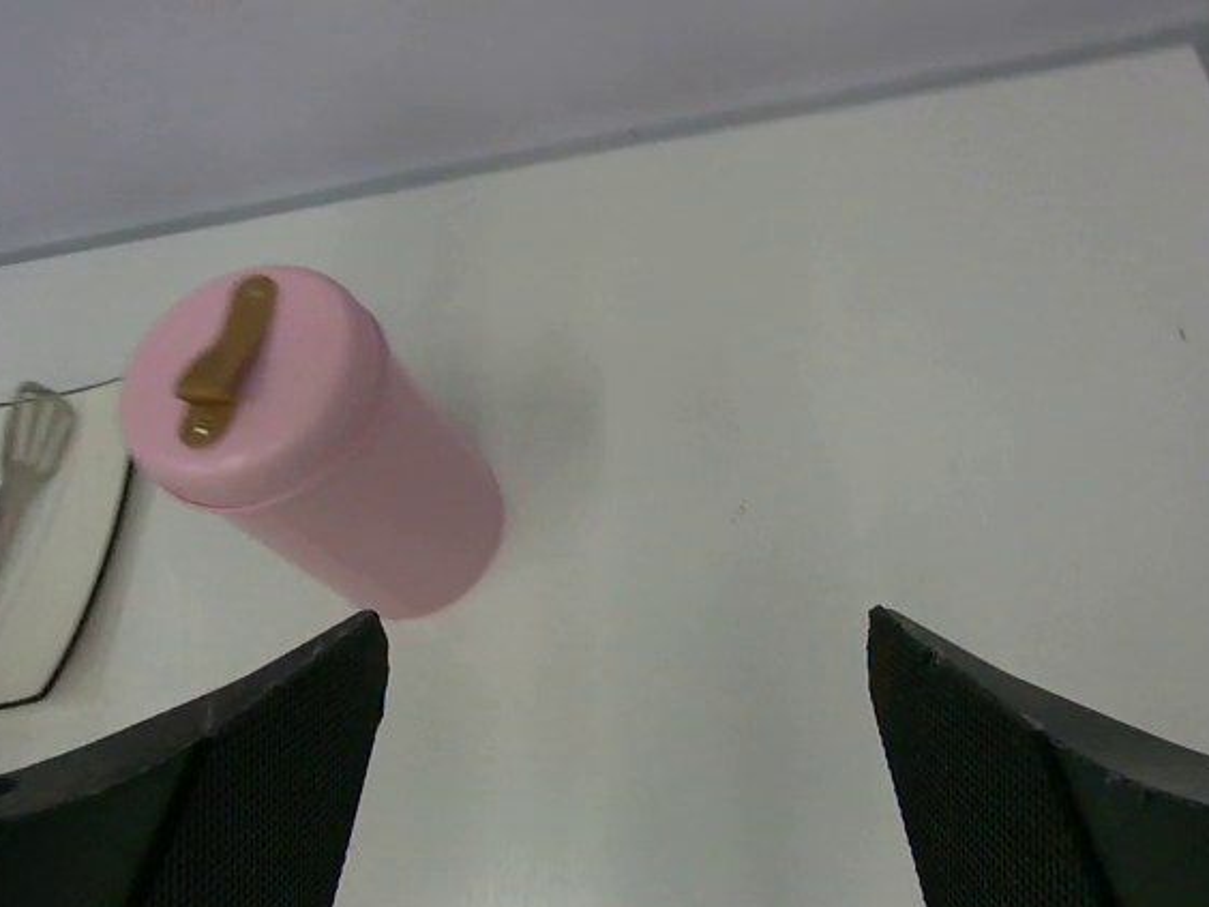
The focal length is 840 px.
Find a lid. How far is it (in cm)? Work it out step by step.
Pixel: (301, 363)
Opposite edges: (157, 480), (346, 291)
Apparent size = sqrt((346 - 157)^2 + (480 - 291)^2) = 267 px
Physical size ≈ 10.2 cm
Distance = focal length * physical size / apparent size = 840 * 10.2 / 267 = 32.1 cm
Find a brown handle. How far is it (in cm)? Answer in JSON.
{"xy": [211, 387], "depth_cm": 30.7}
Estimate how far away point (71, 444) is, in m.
0.540
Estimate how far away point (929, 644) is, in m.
0.124
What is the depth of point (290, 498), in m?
0.322
